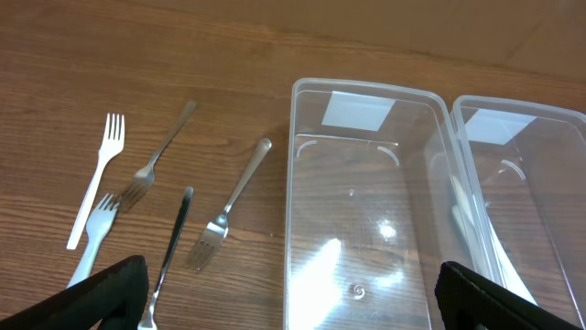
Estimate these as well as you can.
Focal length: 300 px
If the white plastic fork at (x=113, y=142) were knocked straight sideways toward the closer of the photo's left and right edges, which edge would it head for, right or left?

left

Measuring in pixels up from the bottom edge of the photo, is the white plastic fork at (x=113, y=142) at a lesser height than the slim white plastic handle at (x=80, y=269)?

no

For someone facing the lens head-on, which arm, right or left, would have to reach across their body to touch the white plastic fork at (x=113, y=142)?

left

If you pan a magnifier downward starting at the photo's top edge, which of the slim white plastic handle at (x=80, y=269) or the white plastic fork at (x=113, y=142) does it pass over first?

the white plastic fork

